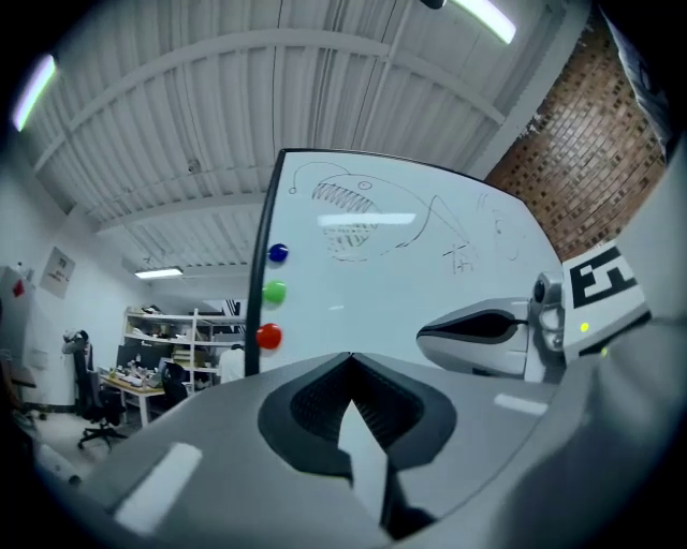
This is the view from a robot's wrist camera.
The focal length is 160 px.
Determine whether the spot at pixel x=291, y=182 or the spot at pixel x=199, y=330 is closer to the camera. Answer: spot at pixel x=291, y=182
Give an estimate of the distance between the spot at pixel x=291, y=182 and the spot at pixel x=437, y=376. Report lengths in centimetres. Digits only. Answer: 37.8
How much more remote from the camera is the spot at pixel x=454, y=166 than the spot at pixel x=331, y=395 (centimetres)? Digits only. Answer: 146.0
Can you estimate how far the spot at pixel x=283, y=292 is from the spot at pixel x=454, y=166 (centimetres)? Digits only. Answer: 234.4
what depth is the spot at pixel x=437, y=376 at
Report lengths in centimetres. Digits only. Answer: 6.6
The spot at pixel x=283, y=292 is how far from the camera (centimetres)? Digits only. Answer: 19.6
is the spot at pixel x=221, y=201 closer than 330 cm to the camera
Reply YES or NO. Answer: YES
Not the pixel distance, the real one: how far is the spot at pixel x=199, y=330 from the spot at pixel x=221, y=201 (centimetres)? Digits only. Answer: 234.4
